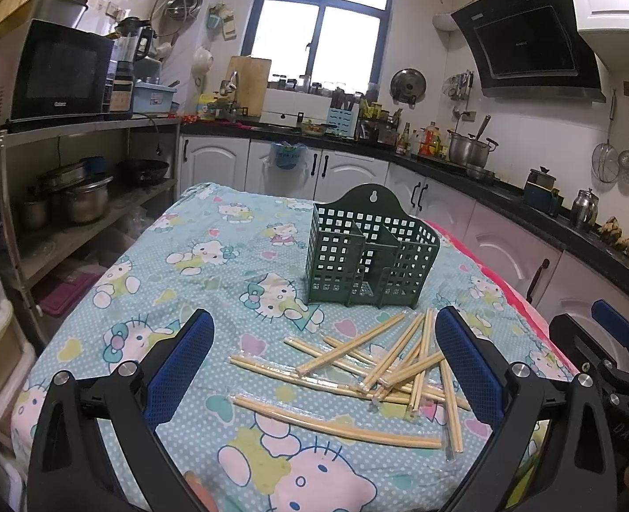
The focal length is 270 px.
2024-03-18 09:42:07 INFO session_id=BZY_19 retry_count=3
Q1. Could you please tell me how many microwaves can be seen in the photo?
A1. Just one.

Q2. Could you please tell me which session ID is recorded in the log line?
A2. BZY_19

Q3. Could you estimate how much farther the spot at column 184, row 144 is from the camera than the spot at column 507, row 329 (centimeters)? No need to be exact. Leave out the unit.
A3. 97

Q4. I want the one farther from the camera, the spot at column 402, row 369 or the spot at column 258, row 92.
A4. spot at column 258, row 92

Q5. Pick the nearer of the pale blue cartoon-cat tablecloth @ column 198, row 267 and the spot at column 99, row 181.
A5. pale blue cartoon-cat tablecloth @ column 198, row 267

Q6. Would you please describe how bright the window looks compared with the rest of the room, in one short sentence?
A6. The window is very bright and washed out compared with the rest of the room.

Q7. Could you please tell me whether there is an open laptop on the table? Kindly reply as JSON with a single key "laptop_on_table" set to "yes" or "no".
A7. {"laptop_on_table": "no"}

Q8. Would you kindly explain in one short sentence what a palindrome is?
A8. A palindrome is a word or phrase that reads the same forwards and backwards.

